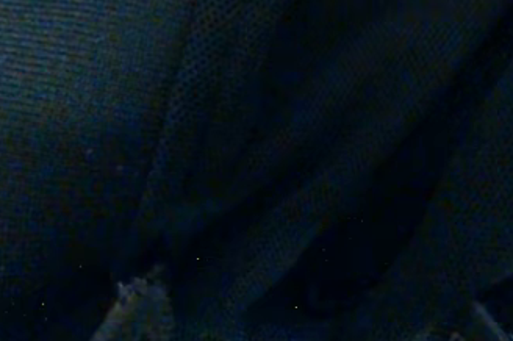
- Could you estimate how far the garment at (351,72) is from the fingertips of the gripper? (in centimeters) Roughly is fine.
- The garment at (351,72) is 4 cm away.
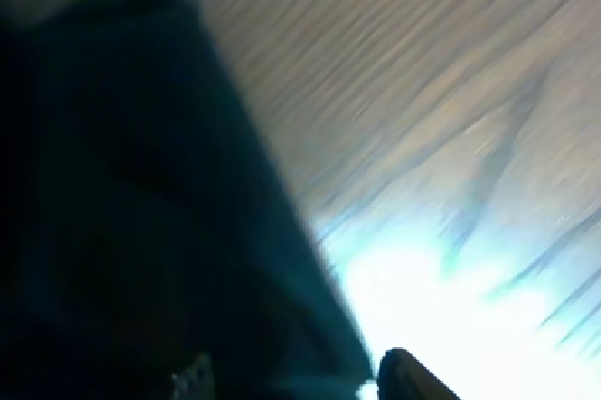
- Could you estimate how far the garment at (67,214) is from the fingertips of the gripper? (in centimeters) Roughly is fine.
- The garment at (67,214) is 13 cm away.
